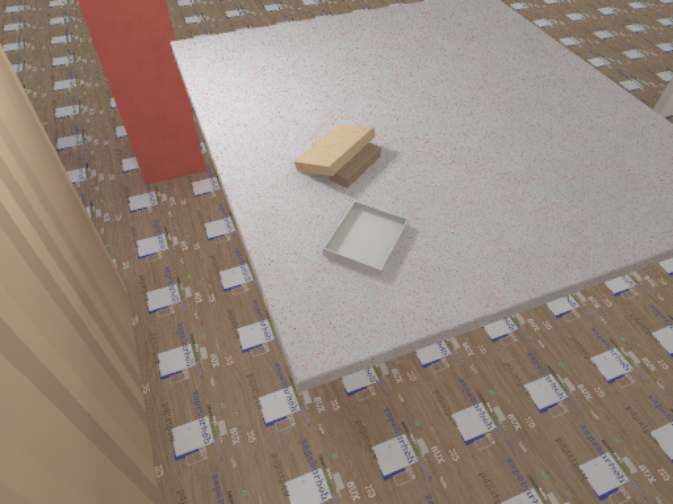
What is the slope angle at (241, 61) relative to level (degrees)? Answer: About 0°.
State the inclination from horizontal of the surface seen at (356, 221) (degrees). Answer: About 1°.
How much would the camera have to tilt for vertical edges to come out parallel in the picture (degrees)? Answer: About 50°.
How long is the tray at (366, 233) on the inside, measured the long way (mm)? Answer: About 109 mm.
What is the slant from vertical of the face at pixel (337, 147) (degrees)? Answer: About 71°.
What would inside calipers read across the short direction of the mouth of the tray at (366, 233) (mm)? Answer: About 88 mm.
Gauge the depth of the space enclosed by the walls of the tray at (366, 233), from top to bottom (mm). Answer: About 12 mm.
